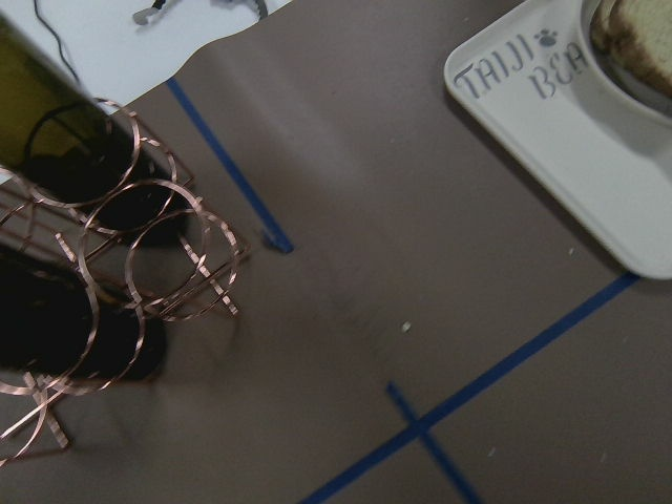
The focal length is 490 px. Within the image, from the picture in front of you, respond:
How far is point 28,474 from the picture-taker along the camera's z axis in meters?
0.393

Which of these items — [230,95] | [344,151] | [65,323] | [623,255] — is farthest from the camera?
[230,95]

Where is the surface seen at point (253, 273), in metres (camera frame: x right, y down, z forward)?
(-0.071, 0.016, 0.415)

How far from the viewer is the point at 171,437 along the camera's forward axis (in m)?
0.388

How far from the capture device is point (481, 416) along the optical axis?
0.365 metres

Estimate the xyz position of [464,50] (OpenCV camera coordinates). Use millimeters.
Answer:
(118, -188, 449)

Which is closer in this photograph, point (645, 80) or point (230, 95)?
point (645, 80)

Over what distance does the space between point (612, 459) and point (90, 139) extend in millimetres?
431

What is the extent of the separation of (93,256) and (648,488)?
18.64 inches

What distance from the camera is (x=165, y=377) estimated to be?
0.399 meters

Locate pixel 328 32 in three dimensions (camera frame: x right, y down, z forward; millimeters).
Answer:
(-8, -217, 474)

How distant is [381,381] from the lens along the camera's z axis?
1.252 ft

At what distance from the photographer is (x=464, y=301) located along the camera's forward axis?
390 mm

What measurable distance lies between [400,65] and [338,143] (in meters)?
0.097

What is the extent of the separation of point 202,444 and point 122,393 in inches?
3.13

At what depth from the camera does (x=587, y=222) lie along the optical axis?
39.5 centimetres

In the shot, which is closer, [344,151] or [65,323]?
[65,323]

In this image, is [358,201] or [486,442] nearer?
[486,442]

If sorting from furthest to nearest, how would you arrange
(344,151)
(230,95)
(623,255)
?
(230,95) → (344,151) → (623,255)

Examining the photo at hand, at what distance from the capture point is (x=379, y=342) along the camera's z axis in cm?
38.9

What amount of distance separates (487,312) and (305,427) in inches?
6.68

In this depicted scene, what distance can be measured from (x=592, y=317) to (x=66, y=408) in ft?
1.401

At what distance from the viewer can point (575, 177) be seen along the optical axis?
0.406 meters
